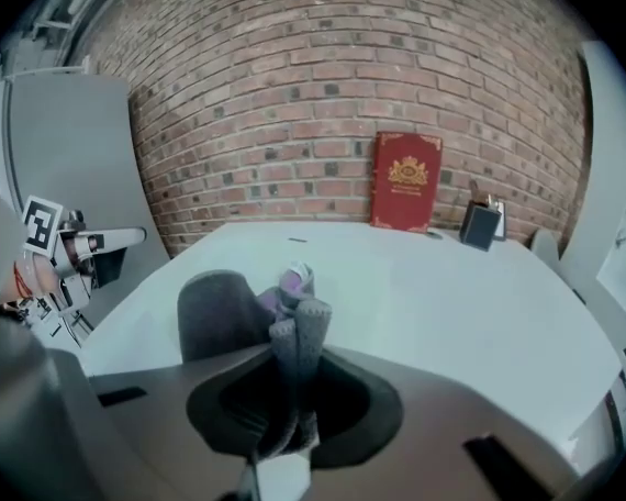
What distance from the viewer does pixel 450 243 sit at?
0.41 meters

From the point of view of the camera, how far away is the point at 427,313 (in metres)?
0.22

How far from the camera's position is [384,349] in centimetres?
18.0

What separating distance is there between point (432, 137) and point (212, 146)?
0.68 meters

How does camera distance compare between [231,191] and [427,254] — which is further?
[231,191]

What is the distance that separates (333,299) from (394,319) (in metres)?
0.10

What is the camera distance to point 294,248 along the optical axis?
0.41 meters

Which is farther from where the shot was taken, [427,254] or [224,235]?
[224,235]

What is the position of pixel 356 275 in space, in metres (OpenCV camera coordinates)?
(0.084, 0.047, 0.314)

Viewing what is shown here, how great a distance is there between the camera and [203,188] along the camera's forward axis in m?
0.56

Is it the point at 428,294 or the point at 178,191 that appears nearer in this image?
the point at 428,294

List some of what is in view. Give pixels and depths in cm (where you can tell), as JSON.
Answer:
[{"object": "black pen holder", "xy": [480, 224]}, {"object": "cloth", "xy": [219, 308]}, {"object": "brick wall", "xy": [278, 100]}, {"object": "red book", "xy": [407, 182], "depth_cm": 41.9}]

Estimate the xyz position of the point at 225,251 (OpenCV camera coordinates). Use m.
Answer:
(-0.238, -0.001, 0.417)

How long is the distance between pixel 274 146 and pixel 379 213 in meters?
0.39

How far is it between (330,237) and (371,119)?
0.37 m

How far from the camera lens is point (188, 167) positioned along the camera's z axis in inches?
20.47

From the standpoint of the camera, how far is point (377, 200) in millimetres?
473

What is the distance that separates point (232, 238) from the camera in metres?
0.48
